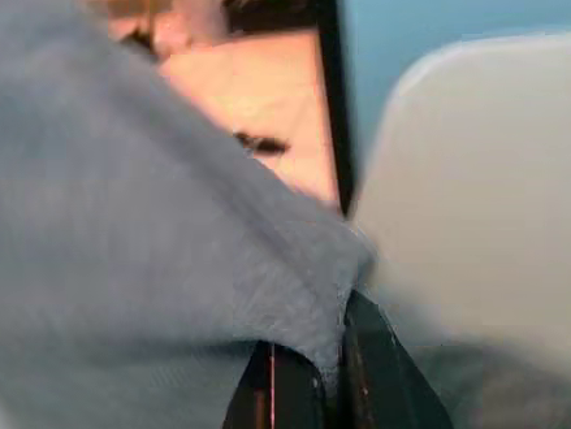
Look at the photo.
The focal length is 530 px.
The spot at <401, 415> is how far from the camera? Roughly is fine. Estimated at 7 cm.
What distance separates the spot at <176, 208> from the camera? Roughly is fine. It's 11 cm away.
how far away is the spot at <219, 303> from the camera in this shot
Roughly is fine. Estimated at 10 cm.
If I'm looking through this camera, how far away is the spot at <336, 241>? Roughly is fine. 9 cm from the camera.
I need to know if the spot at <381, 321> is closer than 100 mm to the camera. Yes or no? yes
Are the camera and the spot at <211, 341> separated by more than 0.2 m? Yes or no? no
